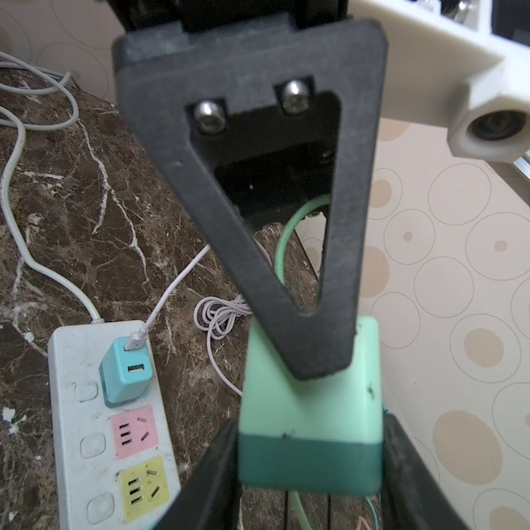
What's the teal plug @ (126, 370)'s width, in mm?
Answer: 45 mm.
Report the depth value at the teal plug @ (126, 370). I need it in mm.
Answer: 239 mm.
How far does the power strip @ (117, 468) sit from the teal plug @ (126, 370), in mm?
Answer: 73 mm.
Camera-to-power strip range, in mm?
Answer: 237 mm.
